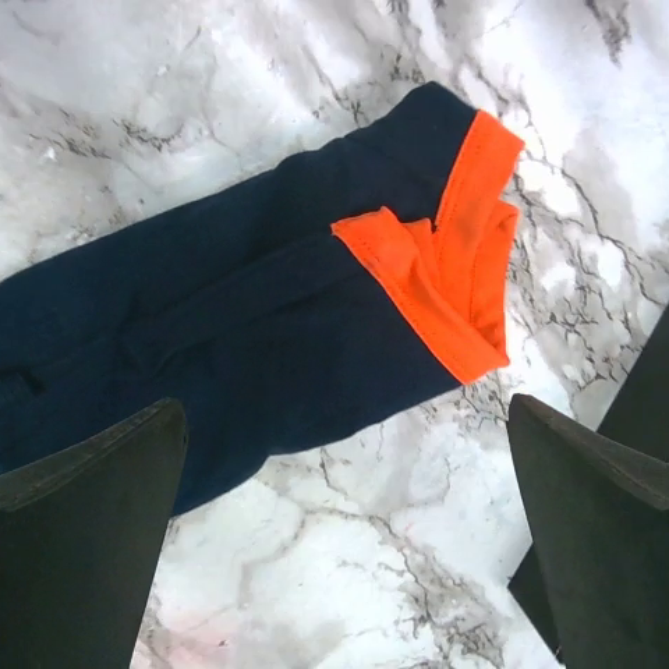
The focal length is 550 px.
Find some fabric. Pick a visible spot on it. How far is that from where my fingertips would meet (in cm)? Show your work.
Where the fingertips would meet: at (345, 409), depth ~ 14.9 cm
Fabric: at (303, 303), depth ~ 19.6 cm
Ahead = object depth - fingertip depth = 19.6 - 14.9 = 4.7 cm
Right of the fingertips ~ -1.7 cm
Down from the fingertips ~ -3.2 cm
Total distance = sqrt(ahead**2 + right**2 + down**2) = sqrt(4.7**2 + (-1.7)**2 + (-3.2)**2) = 5.9 cm
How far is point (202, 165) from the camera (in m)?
0.189
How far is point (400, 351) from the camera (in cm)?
21.0
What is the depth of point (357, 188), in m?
0.185
